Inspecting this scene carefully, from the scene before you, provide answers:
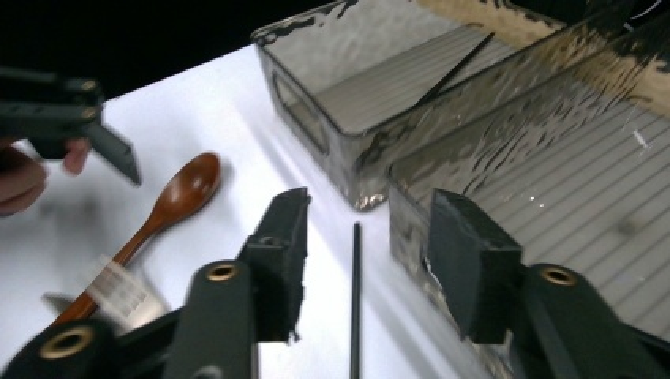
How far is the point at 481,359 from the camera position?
172mm

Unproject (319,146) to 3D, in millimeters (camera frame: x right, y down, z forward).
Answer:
(-11, -31, 248)

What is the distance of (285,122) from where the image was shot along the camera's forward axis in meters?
0.31

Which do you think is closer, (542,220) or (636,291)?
(636,291)

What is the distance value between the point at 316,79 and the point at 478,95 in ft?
0.54

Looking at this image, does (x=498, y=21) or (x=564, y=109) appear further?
(x=498, y=21)

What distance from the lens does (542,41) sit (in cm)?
22.0

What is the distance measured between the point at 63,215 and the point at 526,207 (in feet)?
1.18

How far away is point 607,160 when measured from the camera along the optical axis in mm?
245

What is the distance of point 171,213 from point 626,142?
34.2cm

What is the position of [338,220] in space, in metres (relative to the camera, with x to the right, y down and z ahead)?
(0.003, 0.022, 0.244)

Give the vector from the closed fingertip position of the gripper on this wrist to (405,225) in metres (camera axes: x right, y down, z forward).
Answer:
(0.027, 0.011, 0.060)

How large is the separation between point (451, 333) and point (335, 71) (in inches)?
10.00

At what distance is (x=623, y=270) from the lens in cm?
19.5

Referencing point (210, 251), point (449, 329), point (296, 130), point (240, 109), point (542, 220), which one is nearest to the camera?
point (449, 329)

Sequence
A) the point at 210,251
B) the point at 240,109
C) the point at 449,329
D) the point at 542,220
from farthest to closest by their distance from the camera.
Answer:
the point at 240,109
the point at 210,251
the point at 542,220
the point at 449,329

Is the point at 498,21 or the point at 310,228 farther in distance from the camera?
the point at 498,21

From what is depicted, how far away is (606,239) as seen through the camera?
0.682ft

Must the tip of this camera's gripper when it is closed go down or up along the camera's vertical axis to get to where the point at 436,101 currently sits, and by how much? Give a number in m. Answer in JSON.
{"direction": "up", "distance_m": 0.057}

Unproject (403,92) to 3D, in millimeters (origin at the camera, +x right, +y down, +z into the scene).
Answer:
(64, -90, 321)

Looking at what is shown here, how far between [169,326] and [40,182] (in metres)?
0.25

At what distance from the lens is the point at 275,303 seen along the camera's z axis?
0.07 m

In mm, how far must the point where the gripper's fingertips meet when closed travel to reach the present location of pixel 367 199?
123

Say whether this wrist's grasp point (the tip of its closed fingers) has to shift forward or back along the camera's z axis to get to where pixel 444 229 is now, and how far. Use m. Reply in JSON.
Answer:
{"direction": "back", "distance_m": 0.024}

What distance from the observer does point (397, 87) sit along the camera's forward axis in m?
0.33

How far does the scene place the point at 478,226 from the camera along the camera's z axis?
0.08 meters

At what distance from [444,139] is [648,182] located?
16.4 cm
